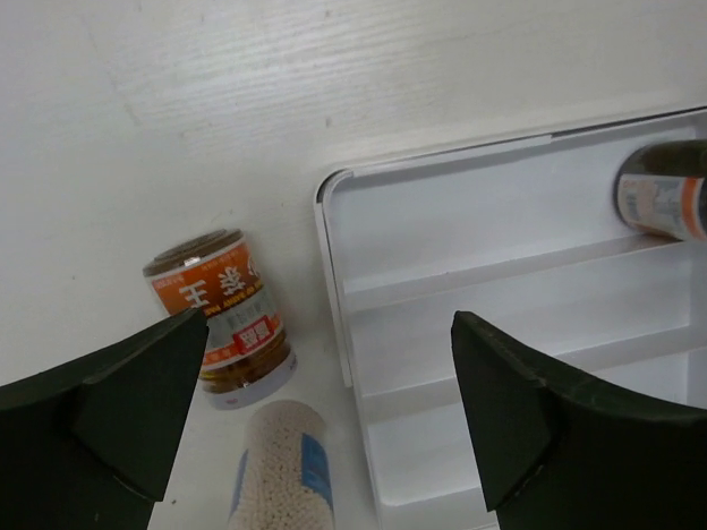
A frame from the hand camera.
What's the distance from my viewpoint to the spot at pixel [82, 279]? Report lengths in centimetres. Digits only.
28.4
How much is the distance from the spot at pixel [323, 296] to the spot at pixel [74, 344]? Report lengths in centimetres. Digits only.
17.2
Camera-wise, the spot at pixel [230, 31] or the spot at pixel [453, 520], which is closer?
spot at pixel [230, 31]
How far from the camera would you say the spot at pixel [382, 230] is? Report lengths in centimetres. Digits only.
29.3
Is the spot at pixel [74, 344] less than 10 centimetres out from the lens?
No.
